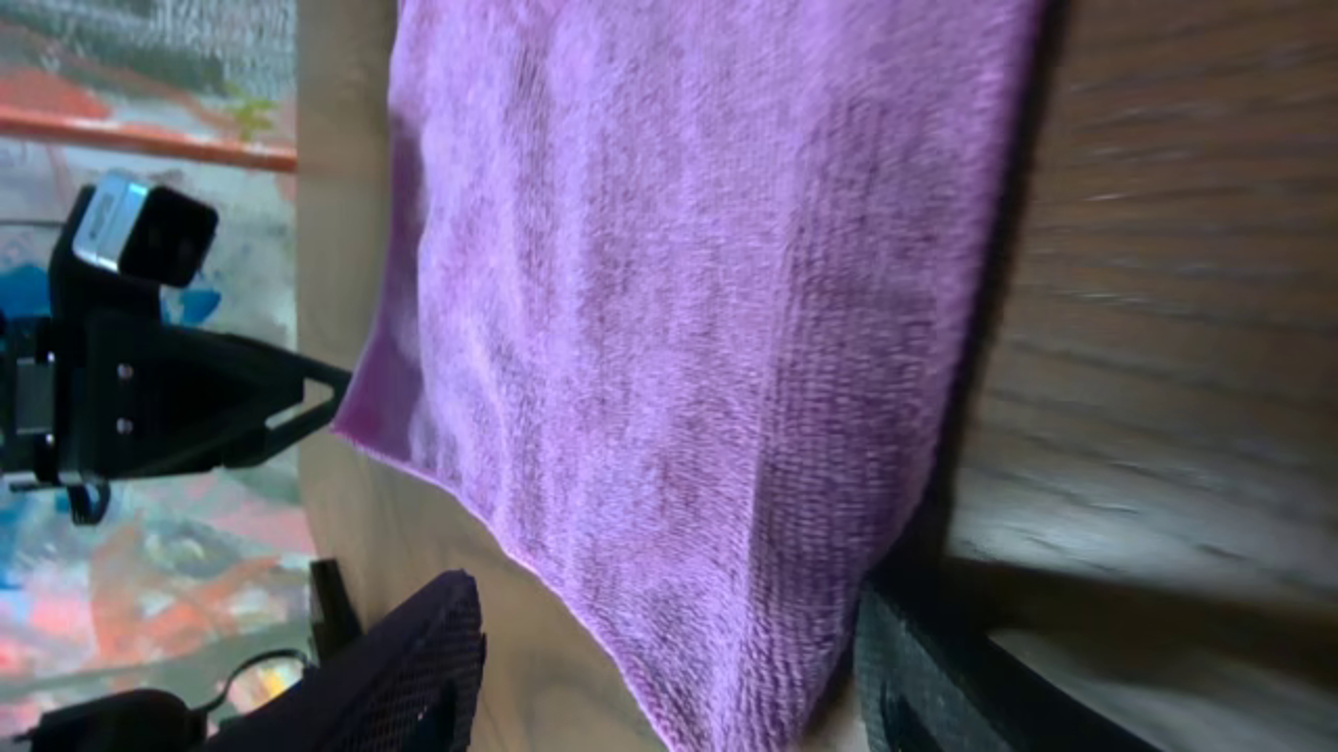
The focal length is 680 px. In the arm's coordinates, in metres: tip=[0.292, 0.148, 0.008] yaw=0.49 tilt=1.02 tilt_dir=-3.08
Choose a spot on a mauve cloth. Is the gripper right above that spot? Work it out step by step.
Mauve cloth: at (699, 170)
Where the gripper would land: (756, 595)
Error right in the picture: about -0.024 m
Error up in the picture: about 0.070 m
Picture right, in the arm's axes = (cos(yaw), sin(yaw)) = (cos(0.49), sin(0.49)) = (0.882, 0.471)
Picture up, in the arm's axes = (-sin(yaw), cos(yaw)) = (-0.471, 0.882)
Move = error right * picture right + error up * picture up = -0.024 * (0.882, 0.471) + 0.070 * (-0.471, 0.882) = (-0.054, 0.050) m
New position = tip + move = (0.292, 0.148) + (-0.054, 0.050) = (0.238, 0.198) m
Distance to move = sqrt((-0.054)^2 + 0.050^2) = 0.074 m
Lined up (within 0.02 m)? 0.074 >= 0.02, so no
